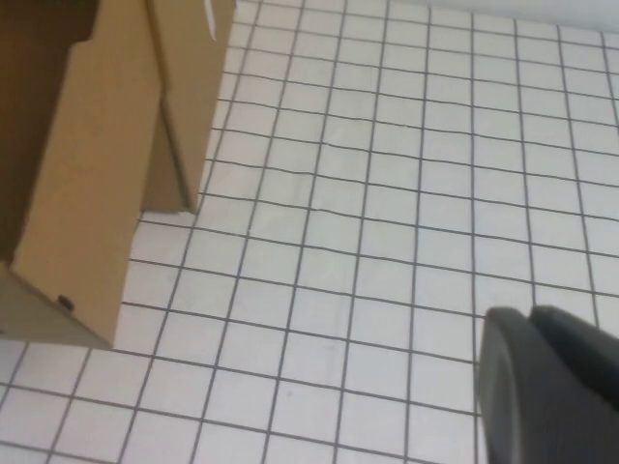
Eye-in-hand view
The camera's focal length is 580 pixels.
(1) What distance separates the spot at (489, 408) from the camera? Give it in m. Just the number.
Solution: 0.111
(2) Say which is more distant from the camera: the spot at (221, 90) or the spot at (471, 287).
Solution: spot at (221, 90)
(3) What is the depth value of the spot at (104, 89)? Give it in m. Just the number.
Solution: 0.278
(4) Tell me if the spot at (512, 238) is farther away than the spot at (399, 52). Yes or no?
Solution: no
